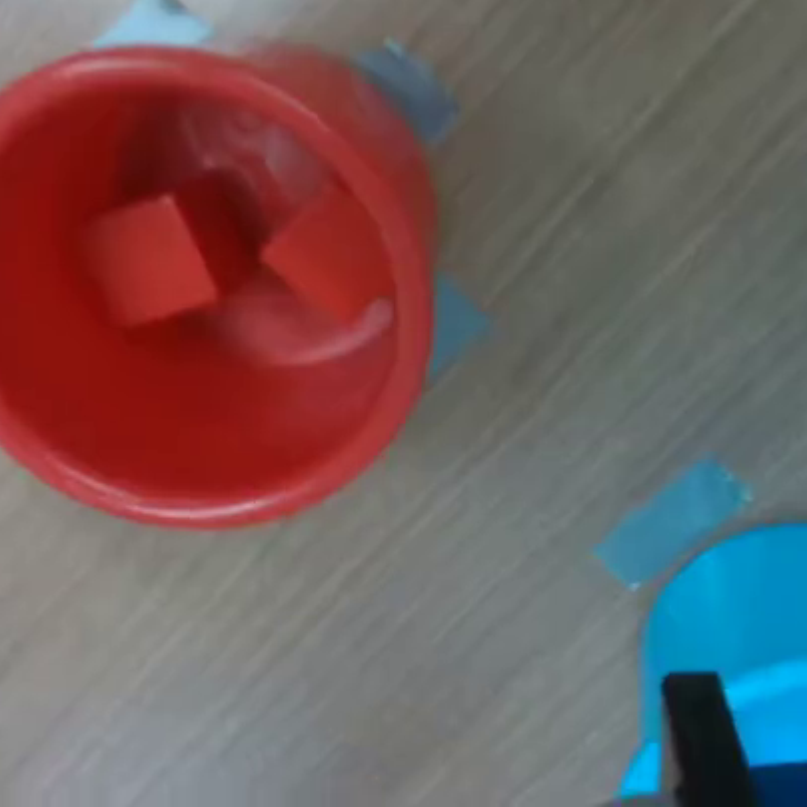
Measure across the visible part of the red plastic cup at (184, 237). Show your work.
Physical size: about 9.4 cm
Edges: (184, 48), (184, 526)
Apparent size = 526 - 48 = 478 px
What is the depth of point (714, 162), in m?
0.290
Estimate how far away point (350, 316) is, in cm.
27.2
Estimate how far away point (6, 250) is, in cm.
24.2
